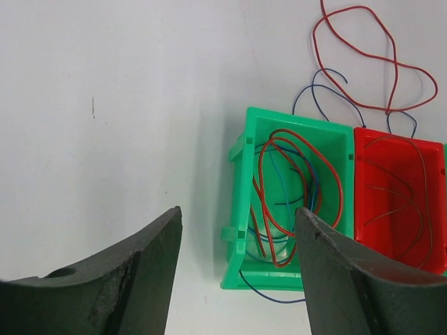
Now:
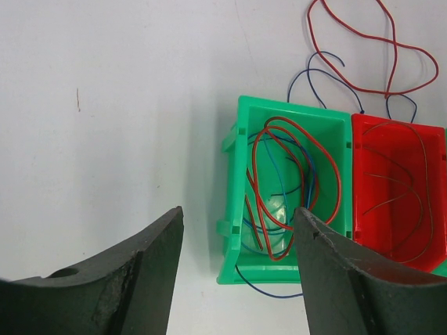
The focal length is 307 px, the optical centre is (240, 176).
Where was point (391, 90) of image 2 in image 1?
[391, 107]
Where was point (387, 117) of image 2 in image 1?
[387, 131]
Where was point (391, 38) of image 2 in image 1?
[392, 58]
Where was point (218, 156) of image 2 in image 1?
[224, 165]
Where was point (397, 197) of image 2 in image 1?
[397, 210]
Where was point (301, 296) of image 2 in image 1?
[304, 301]
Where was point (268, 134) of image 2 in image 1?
[272, 145]
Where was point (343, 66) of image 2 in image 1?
[346, 82]
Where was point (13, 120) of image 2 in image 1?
[31, 125]
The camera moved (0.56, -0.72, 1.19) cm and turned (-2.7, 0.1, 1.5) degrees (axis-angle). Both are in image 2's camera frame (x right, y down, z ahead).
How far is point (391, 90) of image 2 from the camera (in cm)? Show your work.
Match in image 1: (391, 107)
Lens distortion: small
With the camera's turn undone = (391, 107) rotated by (2.7, -0.1, -1.5) degrees = (390, 88)
Parallax in y = 88 − 90 = -2 px, too small to triangulate
Estimated depth ≈ 43.0 cm
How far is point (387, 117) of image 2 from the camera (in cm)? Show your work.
Match in image 1: (387, 131)
Lens distortion: small
With the camera's turn undone = (387, 131) rotated by (2.7, -0.1, -1.5) degrees = (386, 112)
Parallax in y = 112 − 117 = -5 px, too small to triangulate
Estimated depth ≈ 42.2 cm
